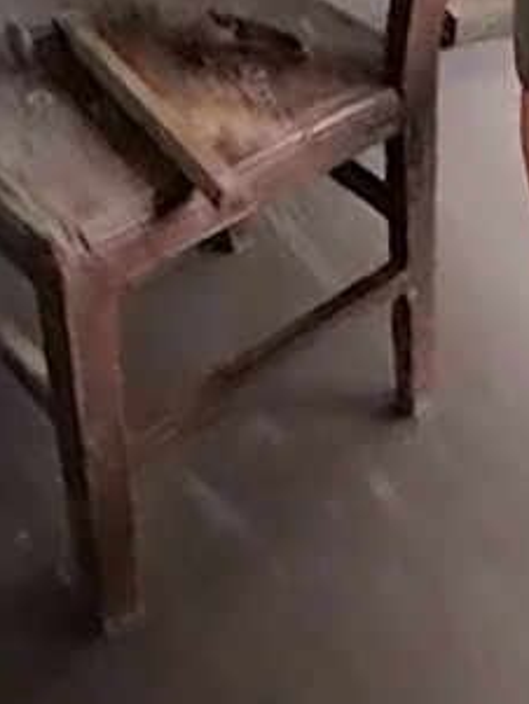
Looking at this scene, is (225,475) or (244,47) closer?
(244,47)

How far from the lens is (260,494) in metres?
1.315

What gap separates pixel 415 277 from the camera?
49.19 inches

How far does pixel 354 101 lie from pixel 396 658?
1.685 ft

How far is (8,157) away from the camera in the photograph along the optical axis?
3.180ft

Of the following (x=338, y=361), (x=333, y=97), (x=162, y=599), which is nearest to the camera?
(x=333, y=97)

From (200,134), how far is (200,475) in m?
0.403

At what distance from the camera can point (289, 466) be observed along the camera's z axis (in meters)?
1.336

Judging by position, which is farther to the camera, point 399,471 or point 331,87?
point 399,471

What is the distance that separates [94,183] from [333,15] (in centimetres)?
31.8

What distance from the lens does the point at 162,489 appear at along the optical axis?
1280mm

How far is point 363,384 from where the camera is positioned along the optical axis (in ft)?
4.618

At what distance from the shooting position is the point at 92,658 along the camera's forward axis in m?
1.192

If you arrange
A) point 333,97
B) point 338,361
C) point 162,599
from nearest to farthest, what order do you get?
point 333,97 < point 162,599 < point 338,361

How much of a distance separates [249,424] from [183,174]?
38.5 centimetres

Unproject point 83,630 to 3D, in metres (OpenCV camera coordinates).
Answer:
(-0.163, 0.249, 1.213)

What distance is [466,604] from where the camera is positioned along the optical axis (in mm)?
1271

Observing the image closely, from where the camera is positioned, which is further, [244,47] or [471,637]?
[471,637]

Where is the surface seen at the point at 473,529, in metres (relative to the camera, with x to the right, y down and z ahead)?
(0.205, 0.172, 1.311)

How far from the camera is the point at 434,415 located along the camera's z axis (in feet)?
4.495

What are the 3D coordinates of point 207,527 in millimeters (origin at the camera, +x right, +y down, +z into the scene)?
(-55, 167, 1285)

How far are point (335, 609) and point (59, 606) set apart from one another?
10.77 inches

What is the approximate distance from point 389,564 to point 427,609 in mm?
55
